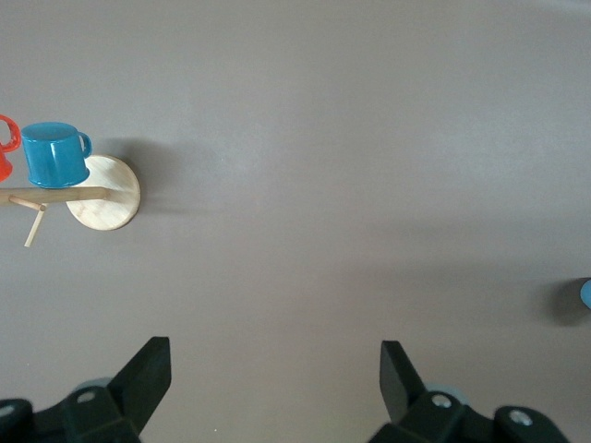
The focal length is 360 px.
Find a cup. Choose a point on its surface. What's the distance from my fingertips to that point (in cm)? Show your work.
Where the fingertips would meet: pixel (275, 360), depth ≈ 16.4 cm
Cup: pixel (56, 148), depth ≈ 46.1 cm
Forward = object depth - fingertip depth = 46.1 - 16.4 = 29.7 cm
Right of the fingertips ≈ -30.4 cm
Down from the fingertips ≈ -16.3 cm
Straight-line distance = √(forward² + right² + down²) = √(29.7² + (-30.4)² + (-16.3)²) = 45.5 cm
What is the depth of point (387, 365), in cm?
13.9
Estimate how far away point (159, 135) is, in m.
0.61
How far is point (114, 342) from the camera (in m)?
0.66
